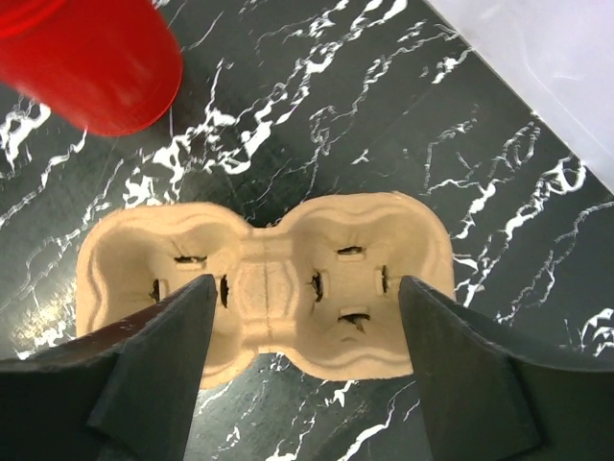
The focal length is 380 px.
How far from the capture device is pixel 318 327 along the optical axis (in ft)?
0.811

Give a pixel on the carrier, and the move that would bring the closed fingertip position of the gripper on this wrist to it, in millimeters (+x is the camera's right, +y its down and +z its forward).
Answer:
[270, 279], offset (-22, 7, 71)

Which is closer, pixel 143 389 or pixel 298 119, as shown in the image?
pixel 143 389

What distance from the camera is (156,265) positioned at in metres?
0.259

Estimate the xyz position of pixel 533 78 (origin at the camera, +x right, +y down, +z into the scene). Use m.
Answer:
(0.171, -0.120, 0.285)

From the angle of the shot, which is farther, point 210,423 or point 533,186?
point 533,186

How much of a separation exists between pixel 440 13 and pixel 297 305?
0.266 meters

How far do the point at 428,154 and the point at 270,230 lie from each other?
157 millimetres

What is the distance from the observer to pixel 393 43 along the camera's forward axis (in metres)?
0.304

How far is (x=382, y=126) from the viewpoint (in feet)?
0.987

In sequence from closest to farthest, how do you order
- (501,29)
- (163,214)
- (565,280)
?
(163,214) → (501,29) → (565,280)

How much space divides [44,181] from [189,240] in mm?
144

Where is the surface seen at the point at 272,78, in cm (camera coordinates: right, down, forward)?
(-3.0, -12.4, 29.8)

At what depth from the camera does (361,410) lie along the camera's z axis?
0.291 m

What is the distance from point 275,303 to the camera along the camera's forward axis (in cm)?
21.7

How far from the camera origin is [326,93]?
300 millimetres

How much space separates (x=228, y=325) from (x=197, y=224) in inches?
2.61

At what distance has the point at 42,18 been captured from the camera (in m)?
0.160
